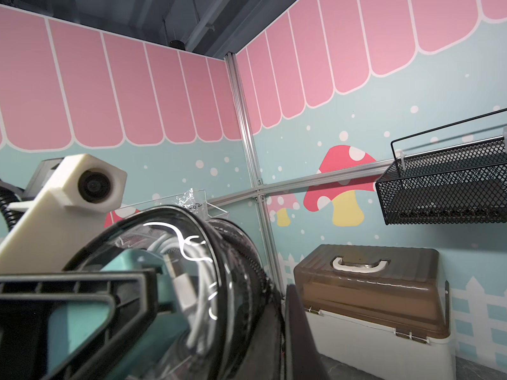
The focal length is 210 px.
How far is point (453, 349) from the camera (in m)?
0.400
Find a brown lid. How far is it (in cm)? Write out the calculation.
Location: (378, 287)
Edges: (370, 321), (374, 246)
Size in the image = √((374 − 370)² + (321 − 246)²) = 75 px
Real size ≈ 17.0 cm
Distance = focal length × real size / size in the image = 210 × 17.0 / 75 = 47.6 cm
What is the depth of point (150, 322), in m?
0.073
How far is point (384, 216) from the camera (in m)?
0.402
